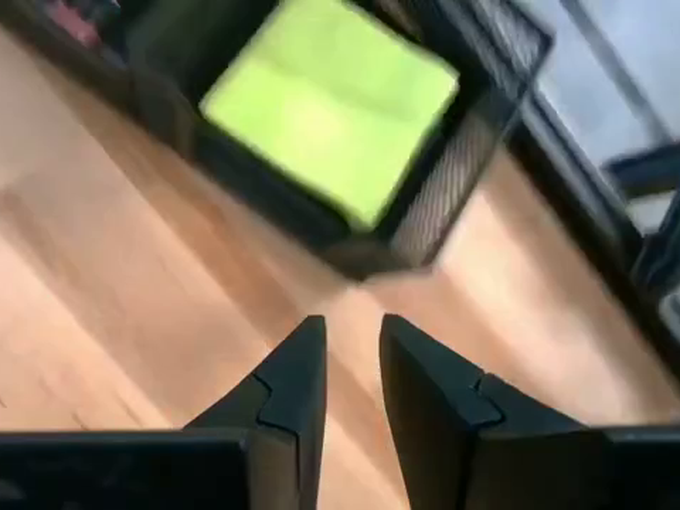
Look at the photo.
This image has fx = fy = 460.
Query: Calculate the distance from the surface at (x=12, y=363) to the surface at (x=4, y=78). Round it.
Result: about 10 cm
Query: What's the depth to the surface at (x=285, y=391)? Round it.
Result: about 7 cm
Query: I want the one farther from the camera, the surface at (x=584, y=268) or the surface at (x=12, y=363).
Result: the surface at (x=584, y=268)
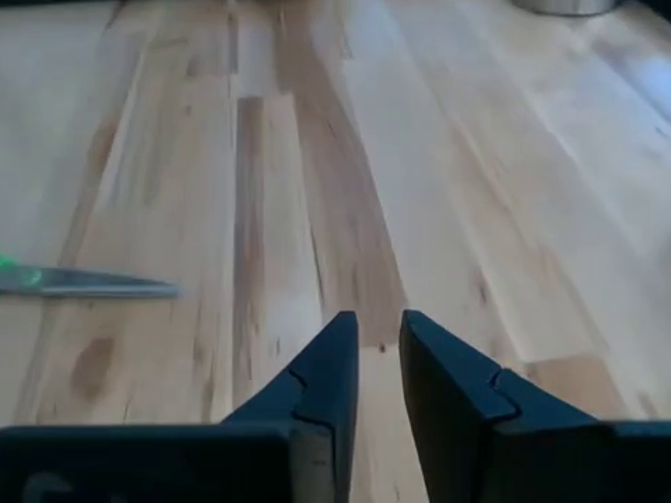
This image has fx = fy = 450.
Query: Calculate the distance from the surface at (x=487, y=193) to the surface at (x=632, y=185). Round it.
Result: about 9 cm
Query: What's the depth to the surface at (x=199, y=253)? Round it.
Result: about 25 cm
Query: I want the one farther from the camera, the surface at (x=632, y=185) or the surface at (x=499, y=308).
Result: the surface at (x=632, y=185)
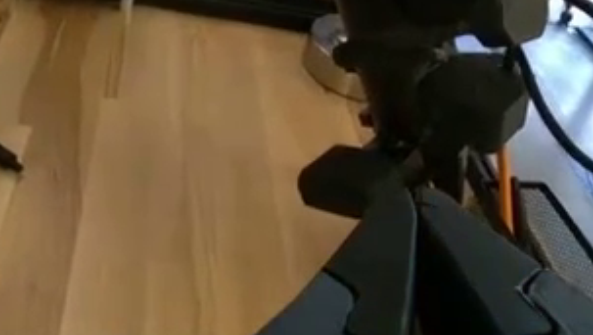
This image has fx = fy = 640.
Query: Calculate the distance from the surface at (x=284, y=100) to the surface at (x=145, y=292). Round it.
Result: about 25 cm
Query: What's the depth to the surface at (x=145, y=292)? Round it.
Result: about 40 cm
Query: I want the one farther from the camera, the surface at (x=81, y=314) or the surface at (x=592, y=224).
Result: the surface at (x=592, y=224)
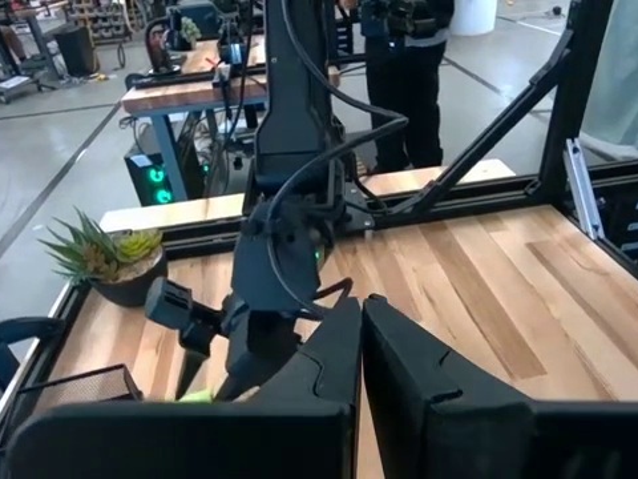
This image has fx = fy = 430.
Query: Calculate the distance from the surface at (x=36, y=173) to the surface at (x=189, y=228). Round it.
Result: about 315 cm
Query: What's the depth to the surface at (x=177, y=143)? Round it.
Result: about 172 cm
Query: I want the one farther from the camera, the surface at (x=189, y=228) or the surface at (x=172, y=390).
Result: the surface at (x=189, y=228)
